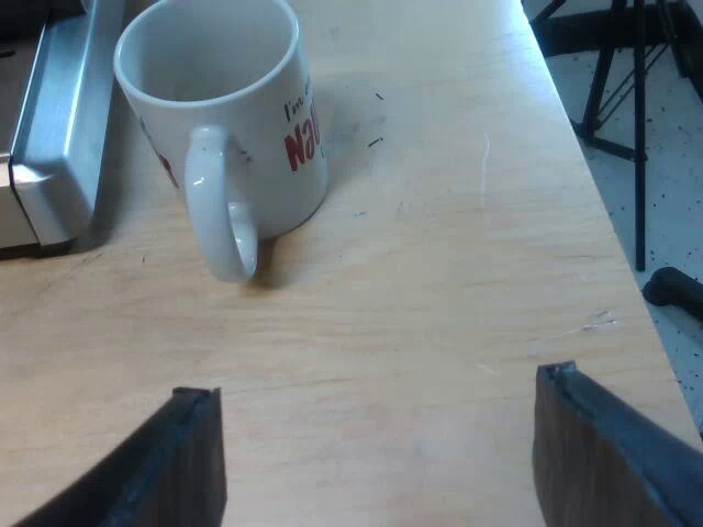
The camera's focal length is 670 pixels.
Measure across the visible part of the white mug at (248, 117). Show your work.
Physical size ≈ 7.6 cm
Endpoints: (162, 160), (311, 87)
Size in pixels = √((311 - 162)² + (160 - 87)²) = 166 px
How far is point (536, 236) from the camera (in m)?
0.336
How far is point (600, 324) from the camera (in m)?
0.305
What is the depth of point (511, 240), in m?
0.336
